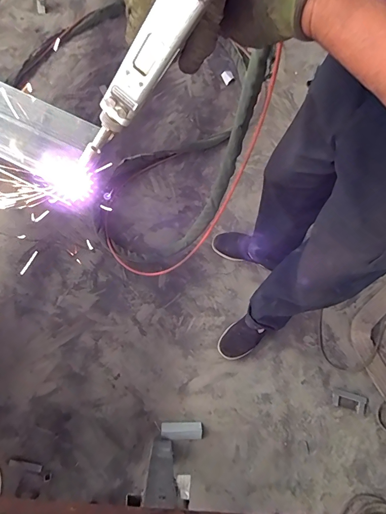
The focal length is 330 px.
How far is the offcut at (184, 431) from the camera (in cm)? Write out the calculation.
Endpoints: (160, 431), (203, 430)
Real size ≈ 13.8 cm
Size in pixels = √((203 - 160)² + (431 - 430)²) = 43 px
Distance from the camera = focal length · real size / size in pixels = 330 · 13.8 / 43 = 105.9 cm
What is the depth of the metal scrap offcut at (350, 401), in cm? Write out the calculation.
Endpoints: (332, 395), (366, 407)
Real size ≈ 12.6 cm
Size in pixels = √((366 - 332)² + (407 - 395)²) = 36 px
Distance from the camera = focal length · real size / size in pixels = 330 · 12.6 / 36 = 115.5 cm
